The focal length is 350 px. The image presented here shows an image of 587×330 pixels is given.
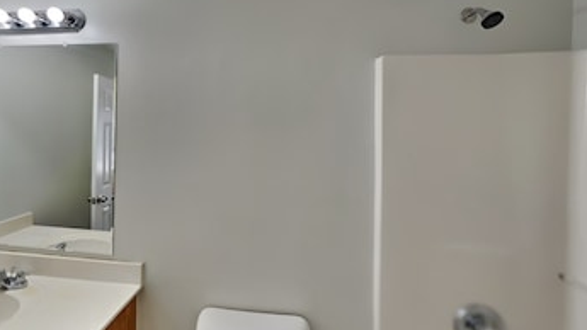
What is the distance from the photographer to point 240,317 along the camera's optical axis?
4.72 ft

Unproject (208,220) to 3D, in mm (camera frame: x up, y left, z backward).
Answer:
(-245, 391, -1513)

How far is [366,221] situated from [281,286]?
45 cm

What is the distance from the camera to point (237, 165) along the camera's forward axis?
4.93 feet

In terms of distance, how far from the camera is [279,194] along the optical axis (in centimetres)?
150

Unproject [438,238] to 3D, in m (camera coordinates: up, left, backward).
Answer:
(-0.28, -0.52, -1.39)

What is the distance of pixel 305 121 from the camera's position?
1.50 metres

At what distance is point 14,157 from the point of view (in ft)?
5.18

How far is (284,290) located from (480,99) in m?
1.05

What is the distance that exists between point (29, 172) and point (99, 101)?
518mm

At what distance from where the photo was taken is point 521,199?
1.38 meters

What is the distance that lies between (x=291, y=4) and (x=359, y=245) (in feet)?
3.41

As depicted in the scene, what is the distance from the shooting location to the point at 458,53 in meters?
1.47

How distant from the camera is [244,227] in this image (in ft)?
4.94

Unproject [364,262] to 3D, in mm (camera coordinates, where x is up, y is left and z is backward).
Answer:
(-404, -272, -1488)

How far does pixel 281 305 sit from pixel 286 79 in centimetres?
96

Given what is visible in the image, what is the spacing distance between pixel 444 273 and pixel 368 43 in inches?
36.9

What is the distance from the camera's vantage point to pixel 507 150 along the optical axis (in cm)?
138
